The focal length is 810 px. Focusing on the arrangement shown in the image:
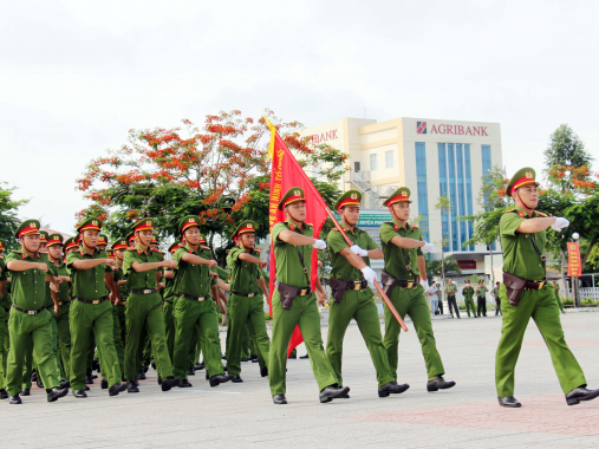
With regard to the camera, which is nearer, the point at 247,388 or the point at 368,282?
the point at 368,282

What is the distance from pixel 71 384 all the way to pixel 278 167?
376cm

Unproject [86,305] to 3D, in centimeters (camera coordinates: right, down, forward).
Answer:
(-259, 99, 986)

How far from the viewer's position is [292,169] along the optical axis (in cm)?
1018

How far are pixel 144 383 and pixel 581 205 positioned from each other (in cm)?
2960

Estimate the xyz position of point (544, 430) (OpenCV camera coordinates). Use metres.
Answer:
(1.78, 1.50, 5.89)

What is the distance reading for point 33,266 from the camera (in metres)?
9.40

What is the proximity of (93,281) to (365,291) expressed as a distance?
3448 millimetres

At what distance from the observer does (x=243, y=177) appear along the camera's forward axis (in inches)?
1202

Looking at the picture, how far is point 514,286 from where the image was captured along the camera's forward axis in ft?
23.9

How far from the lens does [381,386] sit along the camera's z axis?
28.1ft

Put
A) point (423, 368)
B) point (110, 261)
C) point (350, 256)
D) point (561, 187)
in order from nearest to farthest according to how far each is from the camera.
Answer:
point (350, 256) < point (110, 261) < point (423, 368) < point (561, 187)

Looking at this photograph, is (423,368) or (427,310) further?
(423,368)

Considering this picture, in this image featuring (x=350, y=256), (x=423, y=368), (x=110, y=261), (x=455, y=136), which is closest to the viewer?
(x=350, y=256)

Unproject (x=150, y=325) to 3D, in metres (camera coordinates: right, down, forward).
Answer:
(-1.89, 1.29, 10.31)

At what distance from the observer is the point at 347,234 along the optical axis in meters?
9.00

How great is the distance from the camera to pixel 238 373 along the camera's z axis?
1134cm

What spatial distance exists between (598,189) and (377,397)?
32.0m

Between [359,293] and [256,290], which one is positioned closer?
[359,293]

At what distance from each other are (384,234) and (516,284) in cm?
210

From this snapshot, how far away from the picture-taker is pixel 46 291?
32.9 ft

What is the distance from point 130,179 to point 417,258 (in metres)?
22.2

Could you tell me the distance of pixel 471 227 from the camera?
77.7 metres
